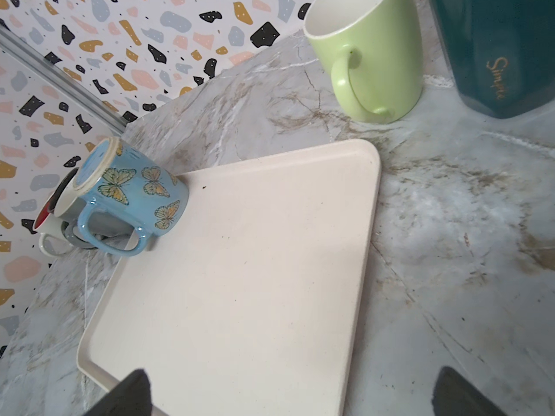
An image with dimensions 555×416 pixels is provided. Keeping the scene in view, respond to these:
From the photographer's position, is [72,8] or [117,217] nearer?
[117,217]

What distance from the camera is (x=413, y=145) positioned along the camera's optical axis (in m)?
0.247

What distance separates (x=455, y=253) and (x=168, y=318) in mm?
294

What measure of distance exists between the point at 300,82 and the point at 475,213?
28.6cm

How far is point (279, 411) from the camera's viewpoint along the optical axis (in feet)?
0.676

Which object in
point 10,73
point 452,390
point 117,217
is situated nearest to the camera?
point 452,390

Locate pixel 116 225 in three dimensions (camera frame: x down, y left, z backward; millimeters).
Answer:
(26, 238, -446)

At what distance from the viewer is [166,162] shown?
547 mm

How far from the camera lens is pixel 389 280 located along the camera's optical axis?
20.6 cm

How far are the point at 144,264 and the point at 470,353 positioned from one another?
0.393 meters

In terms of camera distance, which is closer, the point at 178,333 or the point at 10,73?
the point at 178,333

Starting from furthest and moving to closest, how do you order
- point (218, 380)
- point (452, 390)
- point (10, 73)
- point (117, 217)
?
point (10, 73) → point (117, 217) → point (218, 380) → point (452, 390)

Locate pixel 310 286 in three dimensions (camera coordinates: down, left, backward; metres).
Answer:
(0.061, -0.028, -0.239)

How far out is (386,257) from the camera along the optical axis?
215 millimetres

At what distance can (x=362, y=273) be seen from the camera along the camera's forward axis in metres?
0.209

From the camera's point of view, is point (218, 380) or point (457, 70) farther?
point (218, 380)

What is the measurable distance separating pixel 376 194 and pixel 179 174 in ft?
1.168

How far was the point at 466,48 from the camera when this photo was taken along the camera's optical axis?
17.2 centimetres

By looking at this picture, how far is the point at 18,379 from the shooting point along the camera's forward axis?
49.4 cm

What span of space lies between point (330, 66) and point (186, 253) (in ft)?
0.858

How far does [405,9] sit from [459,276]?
174 millimetres

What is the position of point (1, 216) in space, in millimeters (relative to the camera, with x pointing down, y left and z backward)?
(19, 598, -664)

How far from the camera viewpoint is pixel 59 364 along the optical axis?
1.429ft
